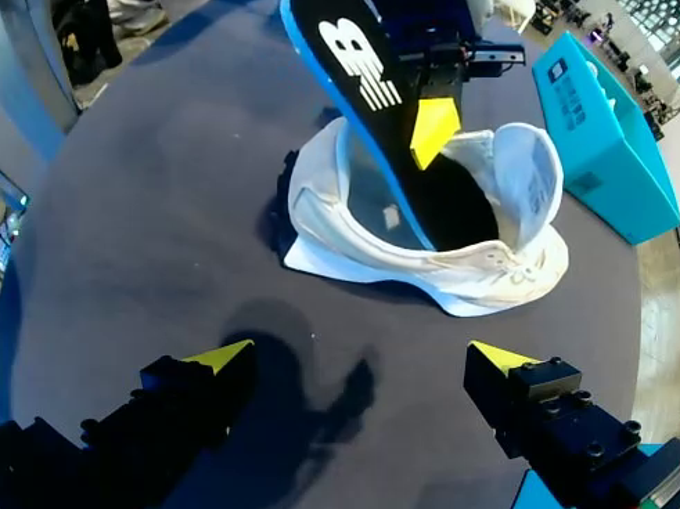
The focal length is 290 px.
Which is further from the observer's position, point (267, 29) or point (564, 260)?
point (267, 29)

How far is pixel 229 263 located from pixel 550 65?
2.198ft

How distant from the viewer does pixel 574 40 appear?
319 mm

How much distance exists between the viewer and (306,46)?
84mm

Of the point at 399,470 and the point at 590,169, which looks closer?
the point at 399,470

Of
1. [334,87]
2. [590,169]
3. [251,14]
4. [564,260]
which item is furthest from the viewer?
[251,14]

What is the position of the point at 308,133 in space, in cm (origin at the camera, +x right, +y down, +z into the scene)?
(-3.3, -12.1, 27.3)

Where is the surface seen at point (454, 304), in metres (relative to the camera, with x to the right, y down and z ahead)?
(0.098, 0.044, 0.234)

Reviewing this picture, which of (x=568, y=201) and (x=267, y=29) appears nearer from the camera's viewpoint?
(x=267, y=29)

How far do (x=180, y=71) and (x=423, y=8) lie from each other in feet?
0.94

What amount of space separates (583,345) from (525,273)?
21.8cm

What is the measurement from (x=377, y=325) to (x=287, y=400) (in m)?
0.10

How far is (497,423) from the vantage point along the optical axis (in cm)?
7.0

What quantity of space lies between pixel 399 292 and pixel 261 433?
16.8 centimetres

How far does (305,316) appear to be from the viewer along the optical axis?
0.23 meters

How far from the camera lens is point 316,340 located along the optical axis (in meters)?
0.22

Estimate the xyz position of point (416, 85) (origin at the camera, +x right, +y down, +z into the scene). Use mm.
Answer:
(46, -105, 154)

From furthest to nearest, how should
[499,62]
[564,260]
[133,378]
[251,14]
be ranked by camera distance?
[251,14] → [564,260] → [133,378] → [499,62]

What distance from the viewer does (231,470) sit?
0.18m

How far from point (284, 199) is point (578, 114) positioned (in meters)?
0.46

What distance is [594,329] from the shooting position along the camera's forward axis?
29.0 centimetres

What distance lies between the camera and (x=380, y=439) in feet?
0.68

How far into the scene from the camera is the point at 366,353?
0.748ft
